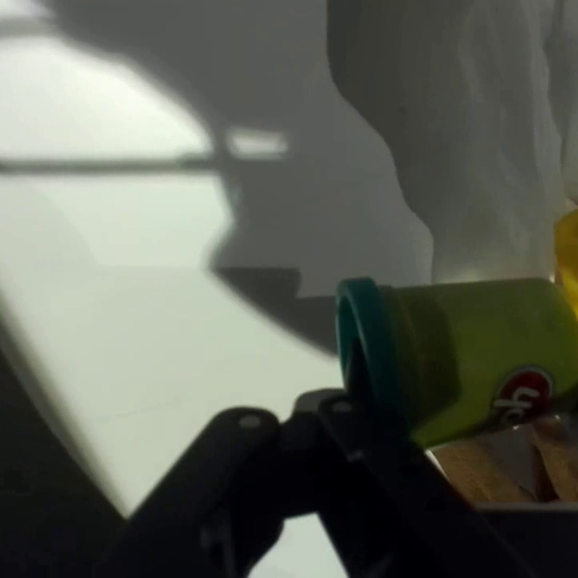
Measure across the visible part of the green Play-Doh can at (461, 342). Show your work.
Physical span: about 3.7 cm
Endpoints: (461, 284), (462, 438)
Span in pixels = sqrt((462 - 461)^2 + (438 - 284)^2) = 154 px
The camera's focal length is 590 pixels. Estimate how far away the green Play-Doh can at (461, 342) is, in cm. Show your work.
Depth = focal length * physical span / span in pixels = 590 * 3.7 / 154 = 14.2 cm
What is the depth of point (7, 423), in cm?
25.3
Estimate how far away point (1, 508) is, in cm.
27.5
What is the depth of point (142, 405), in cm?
26.0
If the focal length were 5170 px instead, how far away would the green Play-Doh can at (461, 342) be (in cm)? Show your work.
Depth = focal length * physical span / span in pixels = 5170 * 3.7 / 154 = 124.2 cm
